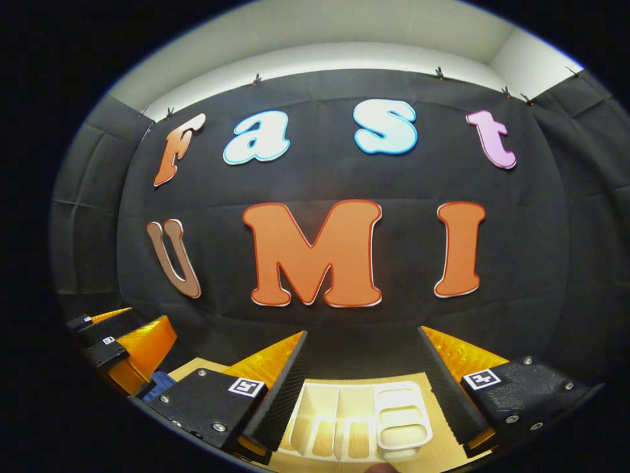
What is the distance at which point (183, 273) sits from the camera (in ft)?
1.895

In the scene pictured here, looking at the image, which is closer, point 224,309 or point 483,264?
point 483,264

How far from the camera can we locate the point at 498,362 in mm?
57

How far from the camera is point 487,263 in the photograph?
1.472ft

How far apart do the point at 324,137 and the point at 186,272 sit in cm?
60.2

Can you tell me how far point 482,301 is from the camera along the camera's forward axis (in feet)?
1.497

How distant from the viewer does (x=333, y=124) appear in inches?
20.95

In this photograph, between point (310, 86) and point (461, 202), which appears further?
point (310, 86)

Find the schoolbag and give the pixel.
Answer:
(153, 387)

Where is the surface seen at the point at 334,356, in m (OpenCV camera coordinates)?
(0.043, 0.423, 0.563)

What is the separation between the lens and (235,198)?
1.860 feet

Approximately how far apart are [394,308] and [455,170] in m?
0.470

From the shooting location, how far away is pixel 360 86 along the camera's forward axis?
52.5 centimetres

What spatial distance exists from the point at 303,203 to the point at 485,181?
1.740 ft

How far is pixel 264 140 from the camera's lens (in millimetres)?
569

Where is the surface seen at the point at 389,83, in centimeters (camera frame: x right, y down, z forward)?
(21.6, -60.3, 50.9)

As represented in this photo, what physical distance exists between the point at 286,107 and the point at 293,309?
70.0 centimetres
